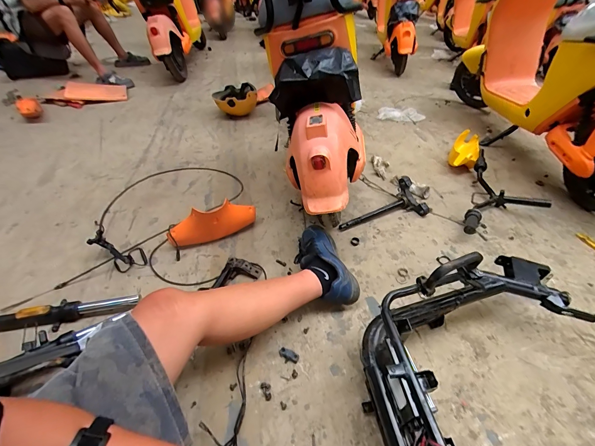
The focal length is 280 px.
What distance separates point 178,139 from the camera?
139.5 cm

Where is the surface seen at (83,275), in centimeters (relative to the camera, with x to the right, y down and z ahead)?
(-61.1, 14.9, 79.2)

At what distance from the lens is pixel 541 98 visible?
50.66 inches

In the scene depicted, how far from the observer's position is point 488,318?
0.81 m

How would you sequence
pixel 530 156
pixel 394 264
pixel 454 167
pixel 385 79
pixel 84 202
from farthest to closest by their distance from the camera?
pixel 385 79
pixel 530 156
pixel 454 167
pixel 84 202
pixel 394 264

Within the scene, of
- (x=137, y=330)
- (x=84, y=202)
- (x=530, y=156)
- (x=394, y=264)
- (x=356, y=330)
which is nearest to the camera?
(x=137, y=330)

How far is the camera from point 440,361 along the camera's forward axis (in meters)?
0.70

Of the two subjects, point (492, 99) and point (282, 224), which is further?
point (492, 99)

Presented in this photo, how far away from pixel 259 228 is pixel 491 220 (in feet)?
3.03

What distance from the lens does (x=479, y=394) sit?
25.76 inches

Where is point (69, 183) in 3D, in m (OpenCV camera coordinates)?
(-0.901, -0.156, 1.095)

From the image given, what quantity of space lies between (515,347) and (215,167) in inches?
49.39

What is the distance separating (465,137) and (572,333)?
106.2 cm

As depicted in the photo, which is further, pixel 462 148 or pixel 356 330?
pixel 462 148

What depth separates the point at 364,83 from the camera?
229.6 cm

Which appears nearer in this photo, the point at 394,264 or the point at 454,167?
the point at 394,264

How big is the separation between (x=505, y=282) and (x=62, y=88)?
2.35m

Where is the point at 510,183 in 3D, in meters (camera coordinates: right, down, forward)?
(1.008, -0.186, 1.315)

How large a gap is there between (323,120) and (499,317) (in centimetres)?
76.7

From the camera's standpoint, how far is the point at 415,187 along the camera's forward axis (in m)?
1.19

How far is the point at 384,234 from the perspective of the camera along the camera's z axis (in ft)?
3.40

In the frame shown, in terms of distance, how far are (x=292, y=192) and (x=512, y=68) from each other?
167.0cm

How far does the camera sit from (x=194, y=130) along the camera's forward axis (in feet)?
4.92
